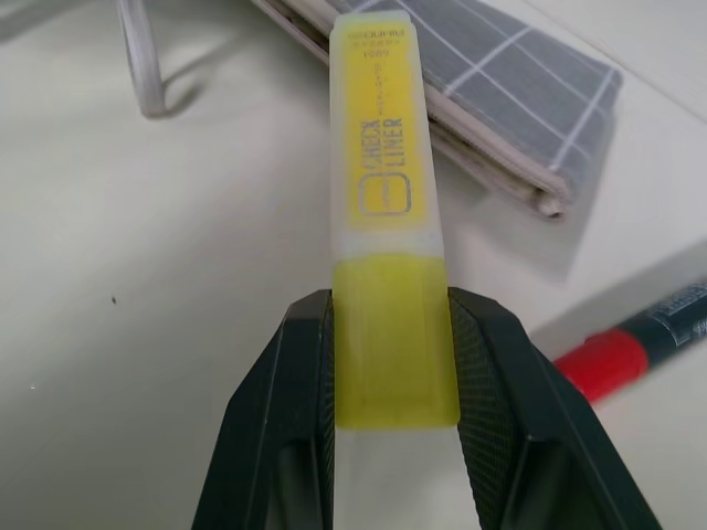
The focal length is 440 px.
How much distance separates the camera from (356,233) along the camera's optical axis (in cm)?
9.6

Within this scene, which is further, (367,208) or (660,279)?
(660,279)

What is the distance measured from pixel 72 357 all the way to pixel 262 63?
0.14 meters

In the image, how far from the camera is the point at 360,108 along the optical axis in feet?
0.37

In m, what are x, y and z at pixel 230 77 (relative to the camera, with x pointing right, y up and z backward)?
(-0.050, 0.080, -0.186)

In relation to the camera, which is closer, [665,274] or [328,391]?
[328,391]

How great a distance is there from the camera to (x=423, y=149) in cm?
10.7

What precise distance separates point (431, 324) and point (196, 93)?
0.15m

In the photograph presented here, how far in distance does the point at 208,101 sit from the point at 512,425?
170 millimetres

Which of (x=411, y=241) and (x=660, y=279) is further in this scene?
(x=660, y=279)

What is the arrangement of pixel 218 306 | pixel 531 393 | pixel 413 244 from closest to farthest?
pixel 531 393 → pixel 413 244 → pixel 218 306

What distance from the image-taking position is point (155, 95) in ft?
0.56

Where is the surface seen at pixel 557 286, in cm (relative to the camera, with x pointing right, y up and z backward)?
(7.8, -0.8, -16.1)

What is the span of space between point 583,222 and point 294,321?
0.486ft

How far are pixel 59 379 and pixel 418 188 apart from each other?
0.366ft

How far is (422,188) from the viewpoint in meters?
0.10

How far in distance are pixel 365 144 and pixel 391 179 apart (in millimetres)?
12

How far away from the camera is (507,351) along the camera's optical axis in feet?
0.22

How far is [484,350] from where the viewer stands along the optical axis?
70mm

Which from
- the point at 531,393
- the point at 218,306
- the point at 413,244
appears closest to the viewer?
the point at 531,393

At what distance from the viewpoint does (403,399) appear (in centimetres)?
8.3

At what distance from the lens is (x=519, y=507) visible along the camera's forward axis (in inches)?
2.49

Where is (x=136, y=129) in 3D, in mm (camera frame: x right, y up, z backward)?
(-82, 53, -168)
